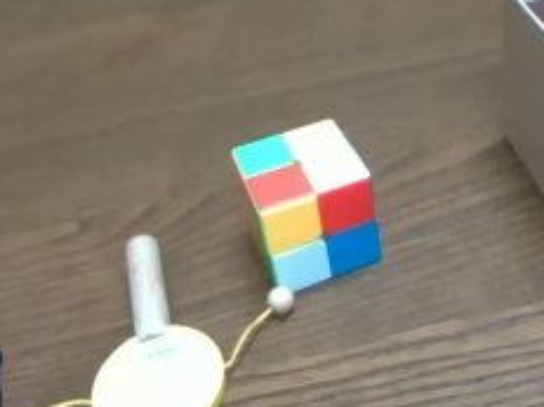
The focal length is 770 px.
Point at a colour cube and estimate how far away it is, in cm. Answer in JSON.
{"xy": [304, 175], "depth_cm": 32.4}
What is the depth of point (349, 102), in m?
0.464
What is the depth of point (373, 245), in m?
0.340
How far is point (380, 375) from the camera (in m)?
0.296
